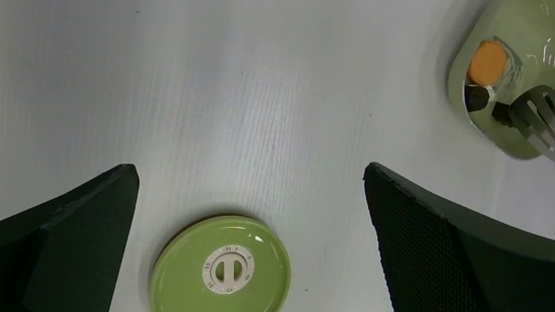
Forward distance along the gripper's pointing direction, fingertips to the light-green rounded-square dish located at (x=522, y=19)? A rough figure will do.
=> ~23 cm
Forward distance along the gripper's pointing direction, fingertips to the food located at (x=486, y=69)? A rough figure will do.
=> ~19 cm
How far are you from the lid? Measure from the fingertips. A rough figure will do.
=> ~20 cm
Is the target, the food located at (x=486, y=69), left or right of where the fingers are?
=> Right
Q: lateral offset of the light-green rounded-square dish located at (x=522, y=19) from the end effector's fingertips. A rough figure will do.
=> 26 cm right
